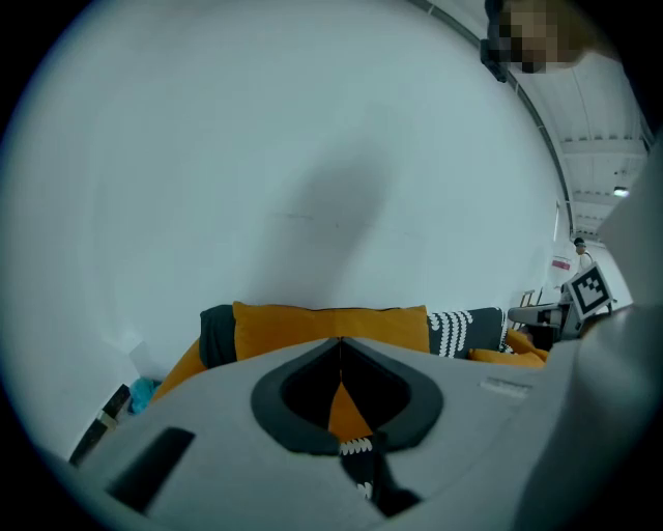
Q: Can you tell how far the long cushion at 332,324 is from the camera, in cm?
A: 35.1
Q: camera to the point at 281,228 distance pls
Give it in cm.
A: 40.6
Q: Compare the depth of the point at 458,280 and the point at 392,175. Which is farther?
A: point at 458,280
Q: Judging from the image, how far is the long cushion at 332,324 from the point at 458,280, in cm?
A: 59.9
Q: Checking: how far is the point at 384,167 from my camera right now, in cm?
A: 42.3
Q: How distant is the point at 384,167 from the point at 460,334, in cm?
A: 75.1
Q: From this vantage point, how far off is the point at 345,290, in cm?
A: 47.9
